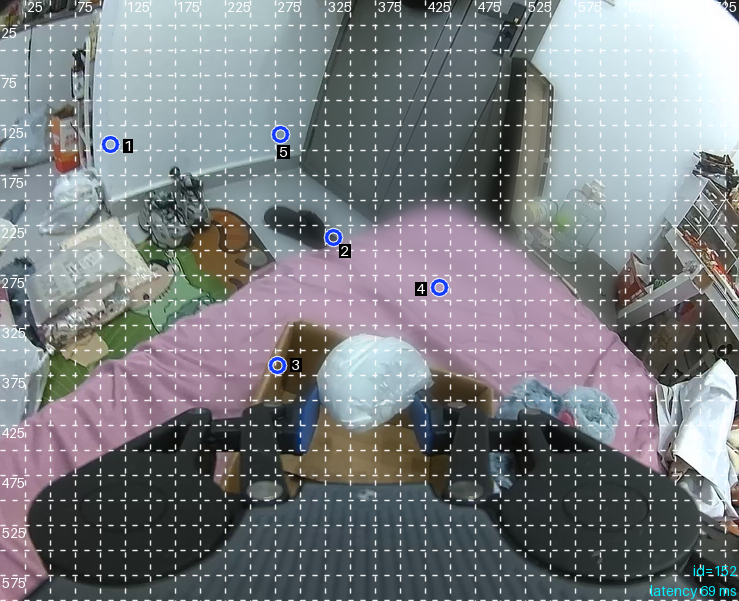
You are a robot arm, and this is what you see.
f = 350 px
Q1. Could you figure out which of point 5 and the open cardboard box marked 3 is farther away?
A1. Point 5

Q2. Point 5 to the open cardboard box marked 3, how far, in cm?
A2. 141.4 centimeters

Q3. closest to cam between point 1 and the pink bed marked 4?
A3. The pink bed marked 4

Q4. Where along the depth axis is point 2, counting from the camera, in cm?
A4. 118.4 centimeters

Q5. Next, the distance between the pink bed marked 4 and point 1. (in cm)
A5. 112.3 centimeters

